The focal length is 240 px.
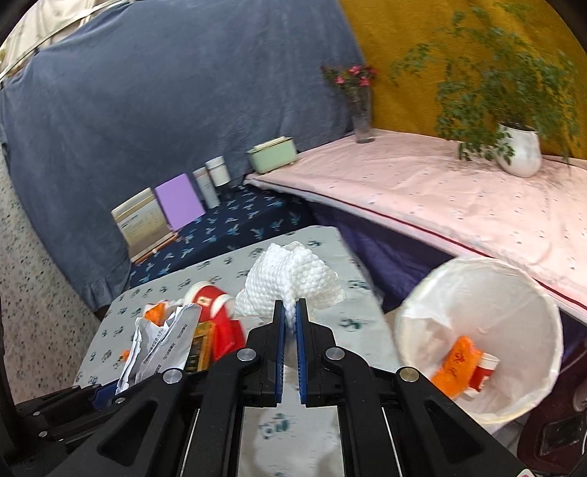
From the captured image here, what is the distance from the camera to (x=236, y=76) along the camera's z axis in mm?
865

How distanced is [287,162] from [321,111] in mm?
394

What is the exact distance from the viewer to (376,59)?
810mm

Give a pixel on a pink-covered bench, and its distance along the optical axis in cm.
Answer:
[443,206], 40.0 cm

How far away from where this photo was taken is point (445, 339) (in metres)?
0.347

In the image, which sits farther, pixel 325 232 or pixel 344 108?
pixel 344 108

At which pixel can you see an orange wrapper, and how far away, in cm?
(456, 366), 32.1 cm

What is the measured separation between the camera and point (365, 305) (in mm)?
320

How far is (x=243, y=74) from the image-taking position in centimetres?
87.4

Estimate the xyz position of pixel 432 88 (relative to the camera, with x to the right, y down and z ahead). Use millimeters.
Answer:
(568, -622, 714)

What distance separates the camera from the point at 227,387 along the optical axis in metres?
0.060

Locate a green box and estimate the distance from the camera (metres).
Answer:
(272, 154), 0.938 metres

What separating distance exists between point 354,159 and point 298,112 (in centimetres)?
45.5

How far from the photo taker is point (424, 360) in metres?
0.350

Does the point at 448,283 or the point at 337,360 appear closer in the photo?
the point at 337,360

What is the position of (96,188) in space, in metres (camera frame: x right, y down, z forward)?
(-0.821, -0.220, 0.728)

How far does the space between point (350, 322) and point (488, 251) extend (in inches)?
9.74

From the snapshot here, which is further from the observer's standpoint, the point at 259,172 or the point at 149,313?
the point at 259,172

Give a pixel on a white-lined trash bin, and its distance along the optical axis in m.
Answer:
[477, 337], 0.322 m

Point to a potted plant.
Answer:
(519,148)

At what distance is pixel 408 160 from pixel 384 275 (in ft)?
1.297

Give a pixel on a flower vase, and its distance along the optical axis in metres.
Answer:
[360,110], 0.995 metres

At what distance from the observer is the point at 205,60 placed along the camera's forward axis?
77.4 cm
